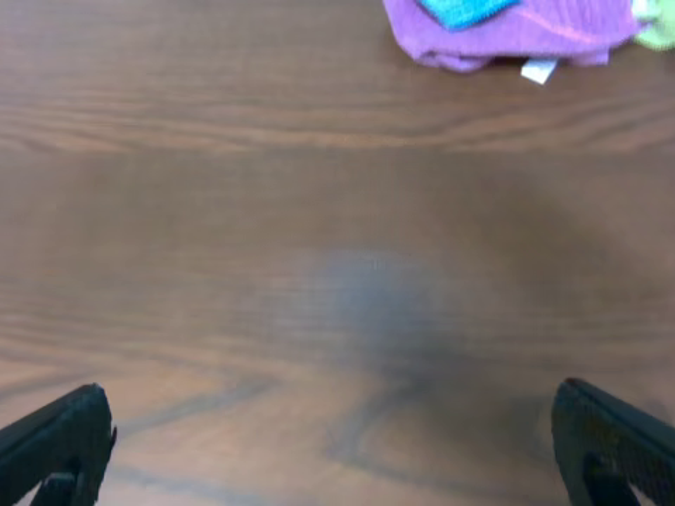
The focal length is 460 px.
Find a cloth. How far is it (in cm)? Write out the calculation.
Position in the image: (546, 28)
Endpoints: (394, 35), (632, 35)
Size in the image = 632 - 394 = 238 px
Physical size: about 18.9 cm
Distance = focal length * physical size / size in the image = 460 * 18.9 / 238 = 36.5 cm
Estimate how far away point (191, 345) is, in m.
0.284
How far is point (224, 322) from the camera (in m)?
0.289
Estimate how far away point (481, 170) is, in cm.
33.5
